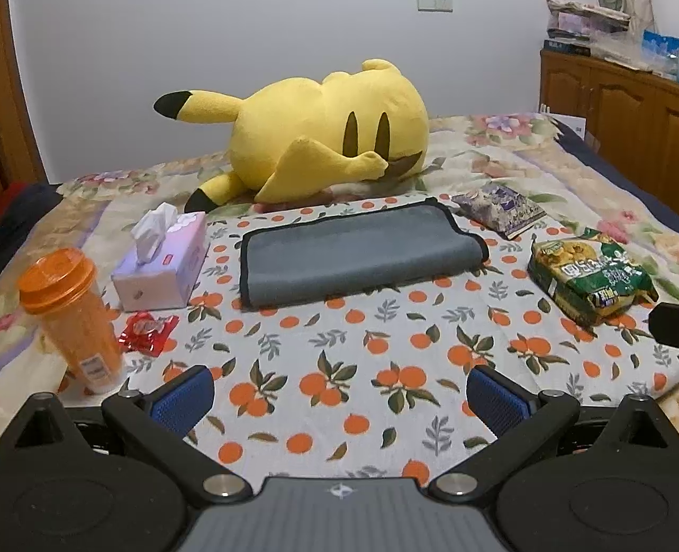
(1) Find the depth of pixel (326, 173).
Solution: about 0.66 m
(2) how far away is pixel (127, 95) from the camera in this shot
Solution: about 1.49 m
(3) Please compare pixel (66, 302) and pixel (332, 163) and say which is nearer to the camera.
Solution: pixel (66, 302)
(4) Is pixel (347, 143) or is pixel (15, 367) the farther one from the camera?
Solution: pixel (347, 143)
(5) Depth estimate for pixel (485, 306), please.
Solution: about 0.42 m
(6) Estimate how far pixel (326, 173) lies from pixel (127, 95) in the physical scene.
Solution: about 1.43 m
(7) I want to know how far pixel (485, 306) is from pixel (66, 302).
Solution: about 0.42 m
